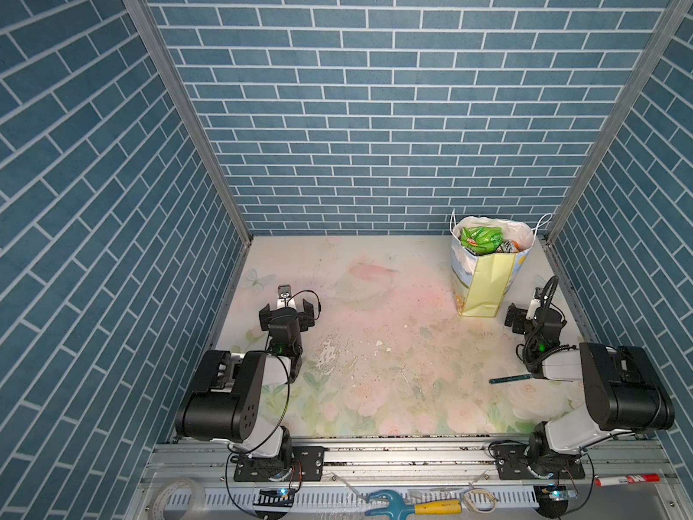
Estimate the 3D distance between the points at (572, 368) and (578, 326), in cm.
49.8
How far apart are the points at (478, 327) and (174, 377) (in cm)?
87.1
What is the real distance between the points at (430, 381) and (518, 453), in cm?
26.4
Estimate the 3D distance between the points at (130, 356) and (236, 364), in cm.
36.9
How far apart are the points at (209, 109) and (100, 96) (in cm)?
31.2
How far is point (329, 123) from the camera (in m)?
0.942
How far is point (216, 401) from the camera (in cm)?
45.9
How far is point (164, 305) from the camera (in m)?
0.809
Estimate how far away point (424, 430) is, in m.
0.804
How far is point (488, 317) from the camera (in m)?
1.016
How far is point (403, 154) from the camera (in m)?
1.017
